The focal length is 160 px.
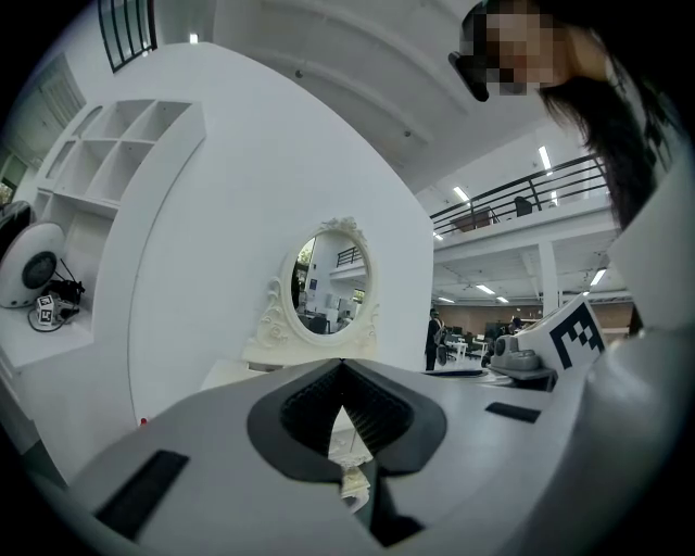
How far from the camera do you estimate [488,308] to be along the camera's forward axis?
511.7 cm

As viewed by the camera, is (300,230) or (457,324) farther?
(457,324)

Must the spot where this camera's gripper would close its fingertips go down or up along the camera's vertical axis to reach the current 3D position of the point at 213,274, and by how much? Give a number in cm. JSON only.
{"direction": "up", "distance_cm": 6.9}

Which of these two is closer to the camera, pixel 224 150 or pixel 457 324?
pixel 224 150

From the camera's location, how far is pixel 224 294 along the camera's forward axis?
64.3 centimetres

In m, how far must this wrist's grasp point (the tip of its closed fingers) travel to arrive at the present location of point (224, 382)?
0.62

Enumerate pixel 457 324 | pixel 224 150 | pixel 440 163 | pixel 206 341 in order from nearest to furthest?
pixel 206 341 → pixel 224 150 → pixel 440 163 → pixel 457 324

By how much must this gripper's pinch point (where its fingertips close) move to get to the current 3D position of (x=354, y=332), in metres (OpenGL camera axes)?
(0.041, -0.250, -0.757)

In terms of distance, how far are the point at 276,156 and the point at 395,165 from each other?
4977mm

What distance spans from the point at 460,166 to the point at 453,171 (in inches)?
9.67

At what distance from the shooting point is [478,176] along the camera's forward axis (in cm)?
348.6

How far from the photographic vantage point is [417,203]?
1.36 metres

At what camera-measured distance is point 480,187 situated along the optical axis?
3760mm

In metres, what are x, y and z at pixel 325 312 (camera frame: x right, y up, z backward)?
(-0.109, -0.185, -0.856)

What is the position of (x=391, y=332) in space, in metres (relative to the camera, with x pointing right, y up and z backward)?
(0.298, -0.361, -1.013)

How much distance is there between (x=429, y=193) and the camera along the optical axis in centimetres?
475.0

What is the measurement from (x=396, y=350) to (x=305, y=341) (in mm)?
640

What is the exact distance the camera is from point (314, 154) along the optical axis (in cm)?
91.5

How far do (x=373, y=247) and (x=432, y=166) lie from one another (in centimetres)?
476.9

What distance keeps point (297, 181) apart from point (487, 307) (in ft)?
24.47

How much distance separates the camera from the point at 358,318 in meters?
0.91

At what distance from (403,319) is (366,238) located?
0.62 metres

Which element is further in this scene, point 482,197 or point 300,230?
point 482,197

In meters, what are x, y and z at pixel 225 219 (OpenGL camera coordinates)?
(-0.583, 0.281, -0.666)

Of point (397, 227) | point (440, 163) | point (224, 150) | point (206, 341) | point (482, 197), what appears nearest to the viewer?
point (206, 341)

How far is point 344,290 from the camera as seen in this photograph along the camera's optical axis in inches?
36.53

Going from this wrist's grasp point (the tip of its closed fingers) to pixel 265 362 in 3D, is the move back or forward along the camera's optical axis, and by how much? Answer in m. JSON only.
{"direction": "forward", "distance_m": 0.429}
